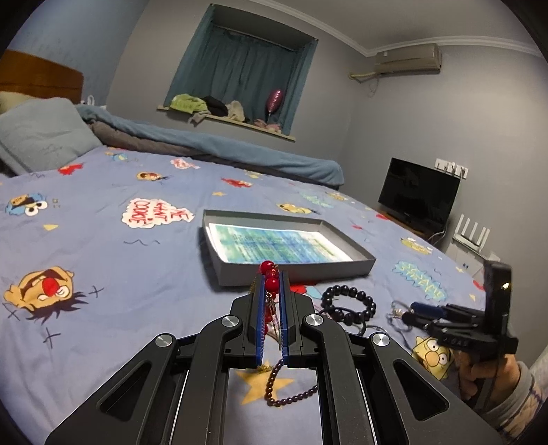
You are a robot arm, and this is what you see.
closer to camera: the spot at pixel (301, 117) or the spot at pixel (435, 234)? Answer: spot at pixel (435, 234)
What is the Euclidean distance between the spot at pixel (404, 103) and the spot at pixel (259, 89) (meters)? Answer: 1.93
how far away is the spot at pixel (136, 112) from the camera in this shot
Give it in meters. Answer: 1.73
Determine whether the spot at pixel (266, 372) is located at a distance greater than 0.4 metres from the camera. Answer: no
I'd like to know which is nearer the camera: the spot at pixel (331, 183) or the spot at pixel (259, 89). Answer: spot at pixel (331, 183)
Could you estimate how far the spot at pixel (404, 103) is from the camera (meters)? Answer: 1.72
